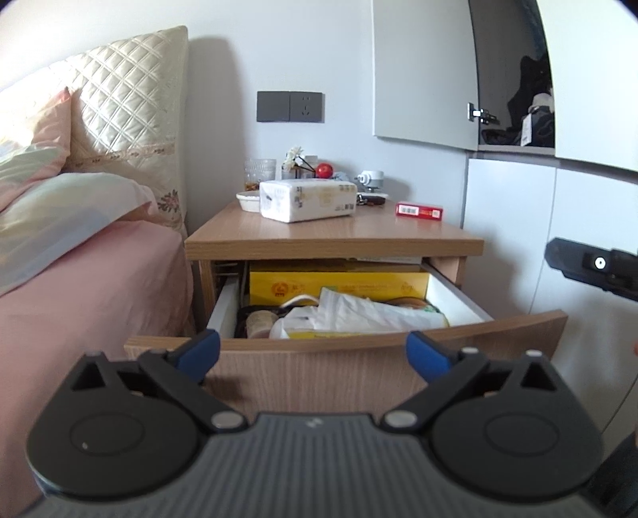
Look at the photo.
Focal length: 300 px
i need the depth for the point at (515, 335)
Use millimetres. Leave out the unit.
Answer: 205
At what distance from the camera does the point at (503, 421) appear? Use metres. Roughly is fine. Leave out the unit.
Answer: 0.05
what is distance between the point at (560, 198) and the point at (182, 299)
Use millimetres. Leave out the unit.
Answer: 820
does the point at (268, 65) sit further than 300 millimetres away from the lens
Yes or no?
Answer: Yes.
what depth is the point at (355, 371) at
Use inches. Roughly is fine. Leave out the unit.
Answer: 8
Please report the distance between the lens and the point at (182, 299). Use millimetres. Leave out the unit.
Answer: 517
